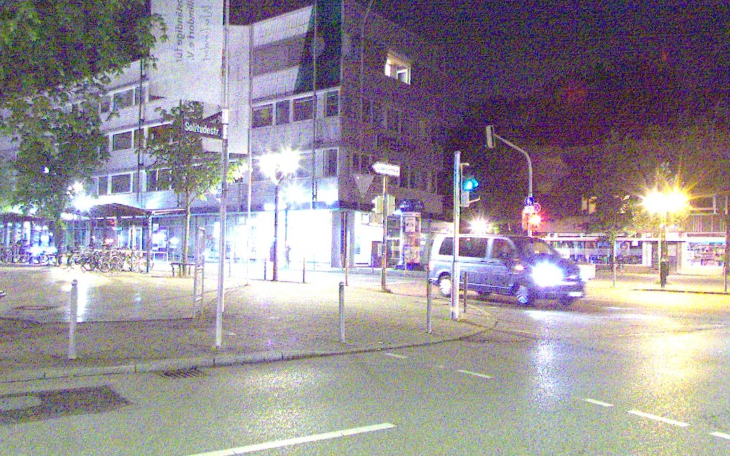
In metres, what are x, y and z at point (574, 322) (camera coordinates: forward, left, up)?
(13.24, -4.11, -1.83)

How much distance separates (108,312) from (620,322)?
1015 centimetres

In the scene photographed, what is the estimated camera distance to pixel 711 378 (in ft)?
25.0

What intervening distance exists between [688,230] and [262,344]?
50949 mm

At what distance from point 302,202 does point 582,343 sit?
30.0m

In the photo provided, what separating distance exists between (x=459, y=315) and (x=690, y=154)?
124ft

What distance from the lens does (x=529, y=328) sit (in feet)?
39.7

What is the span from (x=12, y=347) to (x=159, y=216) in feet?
149

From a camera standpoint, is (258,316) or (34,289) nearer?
(258,316)

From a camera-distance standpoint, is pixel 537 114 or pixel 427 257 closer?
pixel 427 257

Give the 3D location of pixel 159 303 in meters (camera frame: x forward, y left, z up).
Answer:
(12.32, 4.21, -1.49)

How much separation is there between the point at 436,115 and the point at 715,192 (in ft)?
69.6

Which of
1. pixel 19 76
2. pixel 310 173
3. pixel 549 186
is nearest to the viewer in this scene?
pixel 19 76

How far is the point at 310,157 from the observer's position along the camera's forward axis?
1531 inches

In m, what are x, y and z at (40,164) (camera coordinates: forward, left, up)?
(27.65, 15.22, 2.89)

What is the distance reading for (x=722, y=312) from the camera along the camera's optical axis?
16.4m

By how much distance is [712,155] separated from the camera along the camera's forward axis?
41.5 meters

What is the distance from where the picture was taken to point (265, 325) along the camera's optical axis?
10.5m

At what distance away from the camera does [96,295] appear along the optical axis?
13.6 metres

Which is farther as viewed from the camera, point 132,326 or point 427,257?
point 427,257

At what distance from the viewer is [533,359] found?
27.9 feet

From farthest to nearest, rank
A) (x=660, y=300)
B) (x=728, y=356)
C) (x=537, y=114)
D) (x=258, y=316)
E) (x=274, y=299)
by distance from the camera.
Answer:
(x=537, y=114)
(x=660, y=300)
(x=274, y=299)
(x=258, y=316)
(x=728, y=356)

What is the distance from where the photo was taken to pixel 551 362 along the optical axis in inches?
327
